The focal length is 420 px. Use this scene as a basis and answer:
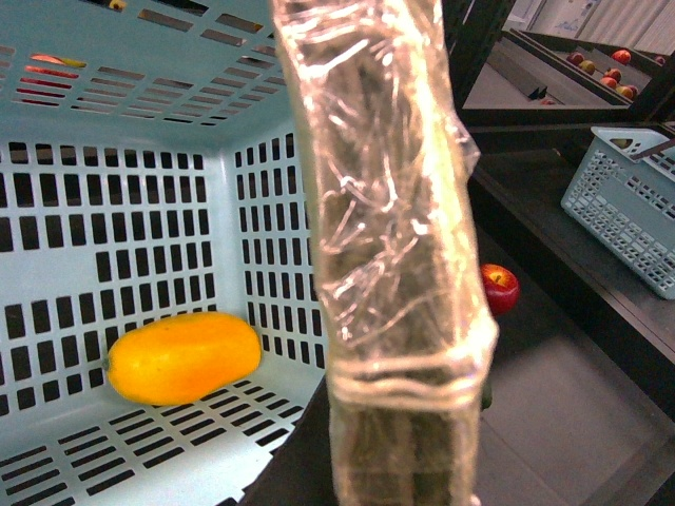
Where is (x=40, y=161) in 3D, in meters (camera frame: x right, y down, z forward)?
(-0.195, -0.064, 0.274)

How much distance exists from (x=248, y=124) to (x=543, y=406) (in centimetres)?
58.6

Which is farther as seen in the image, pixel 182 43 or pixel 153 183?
pixel 153 183

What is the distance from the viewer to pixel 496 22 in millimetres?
918

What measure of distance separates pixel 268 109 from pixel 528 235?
0.691 meters

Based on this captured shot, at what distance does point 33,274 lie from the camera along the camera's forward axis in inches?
10.78

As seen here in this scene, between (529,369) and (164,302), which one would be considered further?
(529,369)

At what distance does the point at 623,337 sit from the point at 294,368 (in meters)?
0.651

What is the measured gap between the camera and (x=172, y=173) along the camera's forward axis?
1.065 feet

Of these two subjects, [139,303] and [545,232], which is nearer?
[139,303]

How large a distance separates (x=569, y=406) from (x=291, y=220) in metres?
0.567

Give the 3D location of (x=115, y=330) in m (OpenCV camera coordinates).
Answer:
(-0.164, 0.053, 0.310)

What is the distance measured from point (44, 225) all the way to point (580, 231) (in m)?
1.127

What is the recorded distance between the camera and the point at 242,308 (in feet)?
1.191

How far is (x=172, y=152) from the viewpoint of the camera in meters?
0.320

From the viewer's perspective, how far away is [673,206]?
0.872 m

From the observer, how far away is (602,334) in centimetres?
73.8

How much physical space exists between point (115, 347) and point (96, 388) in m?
0.037

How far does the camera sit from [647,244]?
3.051ft

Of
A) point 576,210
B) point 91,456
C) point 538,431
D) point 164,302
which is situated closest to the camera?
point 91,456

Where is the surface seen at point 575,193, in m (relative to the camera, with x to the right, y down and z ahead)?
(0.623, -0.170, 1.093)

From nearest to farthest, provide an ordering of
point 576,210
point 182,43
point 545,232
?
point 182,43
point 545,232
point 576,210

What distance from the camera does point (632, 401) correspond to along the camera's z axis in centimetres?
67.6
